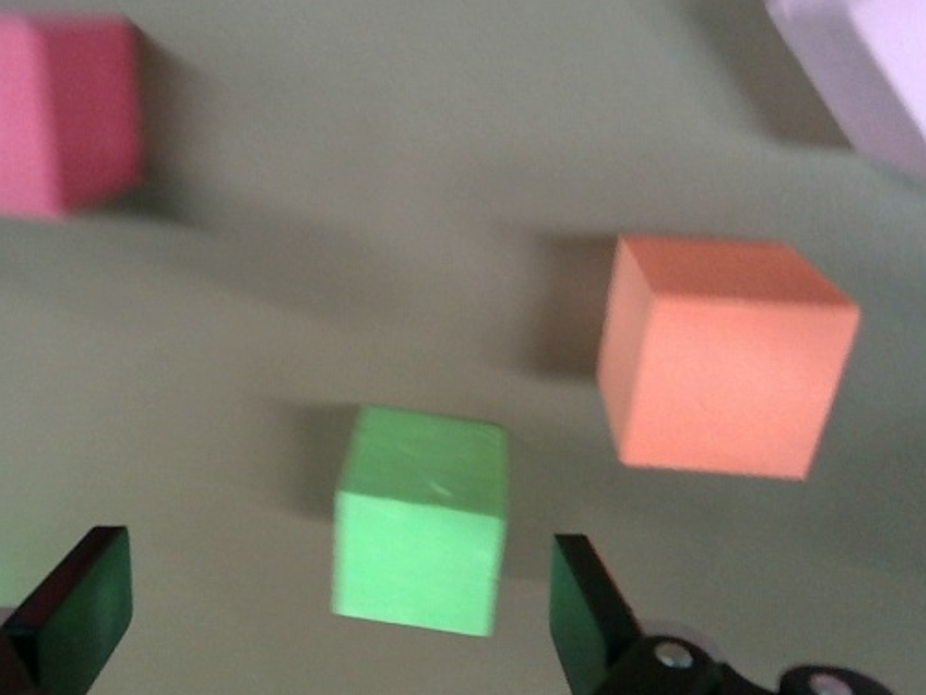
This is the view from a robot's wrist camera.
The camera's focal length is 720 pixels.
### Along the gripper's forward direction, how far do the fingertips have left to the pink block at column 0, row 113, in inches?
Approx. 2.4in.

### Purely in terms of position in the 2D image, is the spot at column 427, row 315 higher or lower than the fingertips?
Higher.

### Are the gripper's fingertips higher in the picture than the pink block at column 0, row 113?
No.

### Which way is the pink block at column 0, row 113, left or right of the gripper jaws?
Left.

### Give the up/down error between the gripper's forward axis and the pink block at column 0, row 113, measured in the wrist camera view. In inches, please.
Up: 4.5in.

